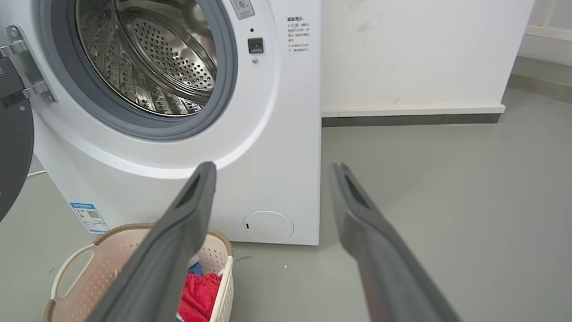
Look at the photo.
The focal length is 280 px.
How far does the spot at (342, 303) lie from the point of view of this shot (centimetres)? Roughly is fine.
About 60 centimetres
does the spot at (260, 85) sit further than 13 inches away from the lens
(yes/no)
Yes
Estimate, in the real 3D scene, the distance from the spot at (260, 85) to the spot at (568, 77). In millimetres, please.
About 1558 millimetres
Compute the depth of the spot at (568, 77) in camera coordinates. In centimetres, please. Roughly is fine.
About 128 centimetres
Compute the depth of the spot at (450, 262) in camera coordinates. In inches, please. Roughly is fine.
About 26 inches
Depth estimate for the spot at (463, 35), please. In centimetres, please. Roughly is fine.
About 94 centimetres
